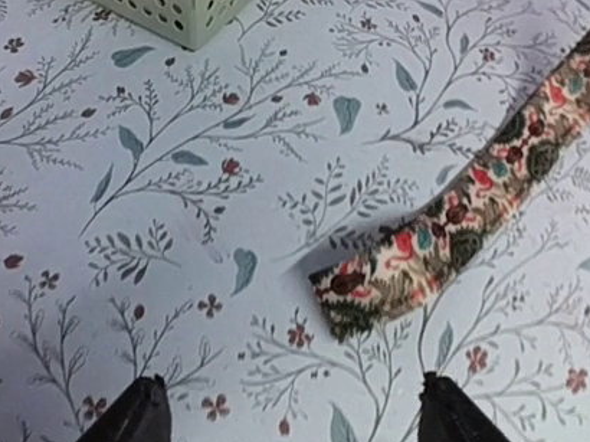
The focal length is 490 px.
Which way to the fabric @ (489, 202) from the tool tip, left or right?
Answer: With respect to the fingers, the fabric @ (489, 202) is located on the right.
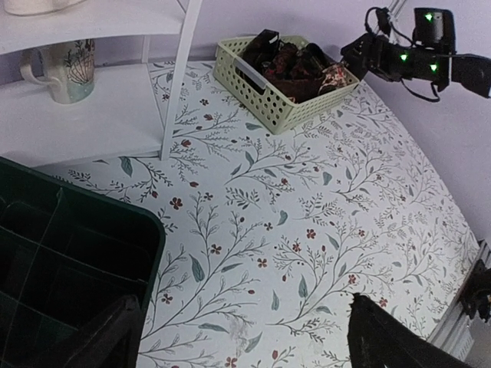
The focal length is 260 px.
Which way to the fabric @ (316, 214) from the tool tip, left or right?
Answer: With respect to the fingers, the fabric @ (316, 214) is located on the right.
